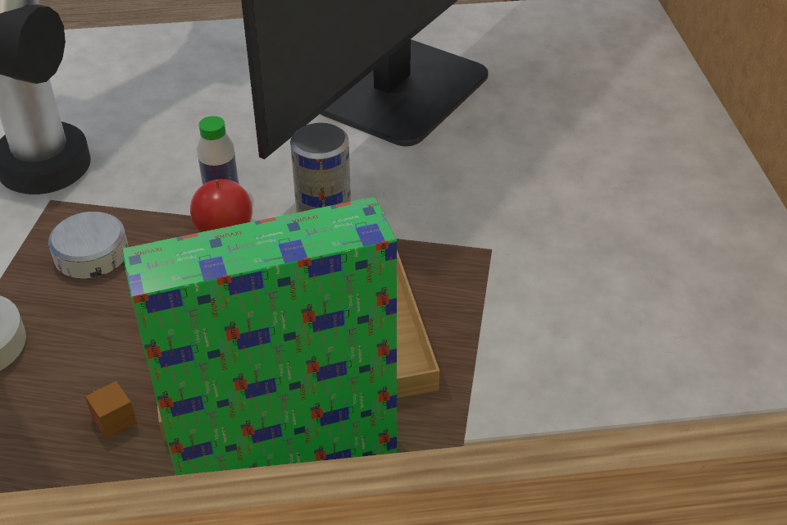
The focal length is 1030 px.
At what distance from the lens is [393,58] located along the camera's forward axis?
1400 mm

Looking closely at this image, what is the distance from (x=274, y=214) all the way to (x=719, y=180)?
55.9cm

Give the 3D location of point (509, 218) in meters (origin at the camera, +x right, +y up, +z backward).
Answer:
(0.140, 0.053, -1.250)

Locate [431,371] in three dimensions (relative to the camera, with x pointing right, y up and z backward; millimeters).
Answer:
(38, -109, -1035)

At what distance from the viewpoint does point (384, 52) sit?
1.349m

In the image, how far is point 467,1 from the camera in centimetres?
321.9

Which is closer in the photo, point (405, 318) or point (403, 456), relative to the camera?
point (403, 456)

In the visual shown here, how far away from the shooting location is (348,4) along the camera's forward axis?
123.3 cm

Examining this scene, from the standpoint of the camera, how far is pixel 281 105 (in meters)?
1.193

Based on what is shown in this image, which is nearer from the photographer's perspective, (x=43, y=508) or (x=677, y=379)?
(x=43, y=508)

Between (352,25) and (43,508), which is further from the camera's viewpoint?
(352,25)

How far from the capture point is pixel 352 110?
139.7 centimetres

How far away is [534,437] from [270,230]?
37.9 cm

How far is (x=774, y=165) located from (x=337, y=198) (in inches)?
21.57

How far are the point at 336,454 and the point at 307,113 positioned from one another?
1.538 feet

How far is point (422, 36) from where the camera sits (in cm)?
155.3

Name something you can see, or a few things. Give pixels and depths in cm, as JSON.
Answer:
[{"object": "bottle", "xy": [216, 151], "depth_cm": 121.0}, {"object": "box", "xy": [272, 338], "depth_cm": 81.7}]

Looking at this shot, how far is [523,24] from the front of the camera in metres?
1.578
